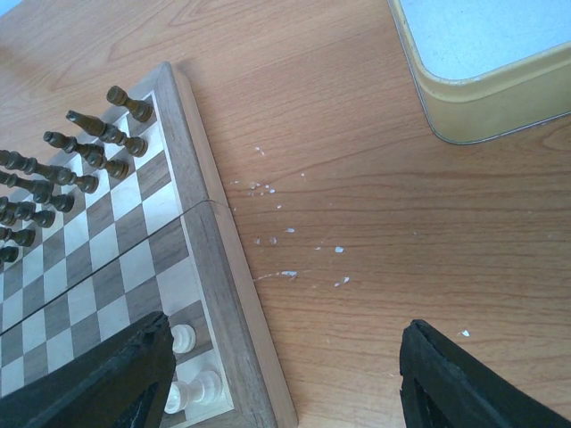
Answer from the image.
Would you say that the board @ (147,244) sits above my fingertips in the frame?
yes
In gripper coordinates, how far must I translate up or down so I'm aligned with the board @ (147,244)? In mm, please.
down by 59 mm
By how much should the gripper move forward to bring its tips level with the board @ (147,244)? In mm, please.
about 133 mm
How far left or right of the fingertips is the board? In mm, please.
left by 99 mm
